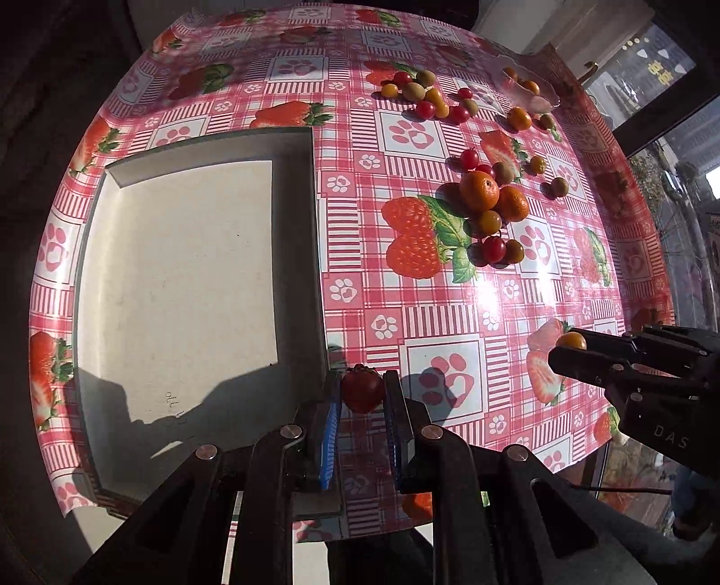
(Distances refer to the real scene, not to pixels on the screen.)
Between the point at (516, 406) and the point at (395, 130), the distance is 302 mm.
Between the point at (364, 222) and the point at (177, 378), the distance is 197 mm.
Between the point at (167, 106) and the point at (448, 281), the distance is 390 mm.
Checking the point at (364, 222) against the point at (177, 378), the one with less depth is the point at (177, 378).
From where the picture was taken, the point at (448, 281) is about 228 mm away.
